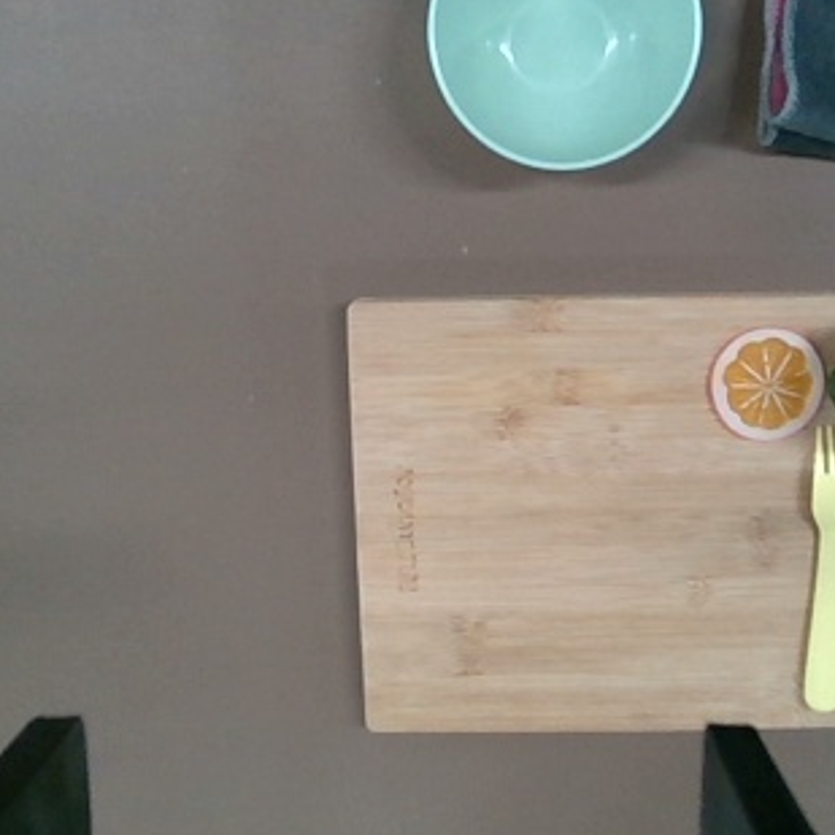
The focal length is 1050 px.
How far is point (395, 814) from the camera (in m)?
0.596
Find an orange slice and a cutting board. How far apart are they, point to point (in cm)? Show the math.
Orange slice: at (766, 379), depth ≈ 52.4 cm
Cutting board: at (590, 560), depth ≈ 55.0 cm
Gap in the image plane ≈ 12.8 cm
Depth gap = 55.0 - 52.4 = 2.6 cm
Total distance = sqrt(gap in the image plane^2 + depth gap^2) = sqrt(12.8^2 + 2.6^2) = 13.1 cm
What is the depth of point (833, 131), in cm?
47.9
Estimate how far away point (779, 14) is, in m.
0.487
